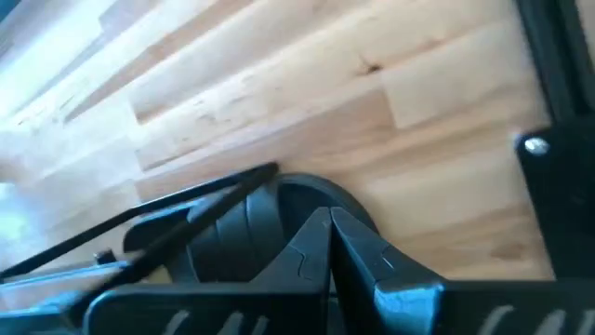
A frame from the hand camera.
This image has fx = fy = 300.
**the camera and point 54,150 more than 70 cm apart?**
No

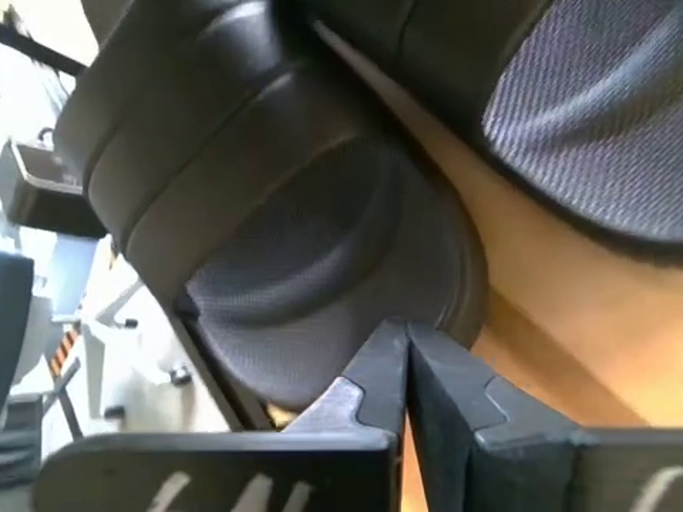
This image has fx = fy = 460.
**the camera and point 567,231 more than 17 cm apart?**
No

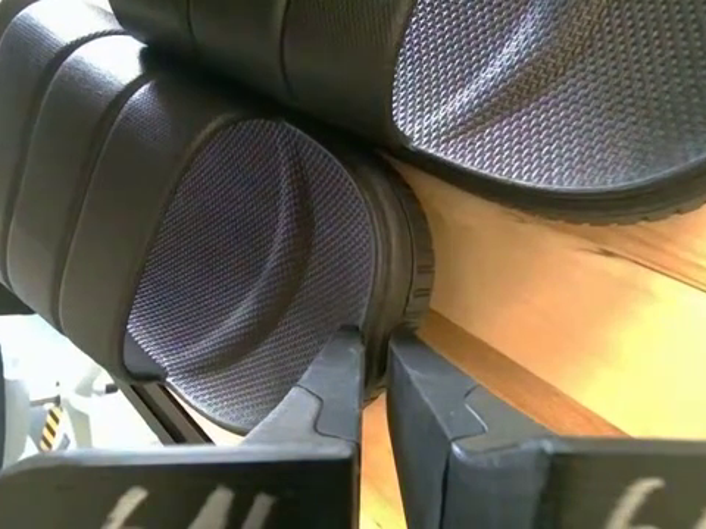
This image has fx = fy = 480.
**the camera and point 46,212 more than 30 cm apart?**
No

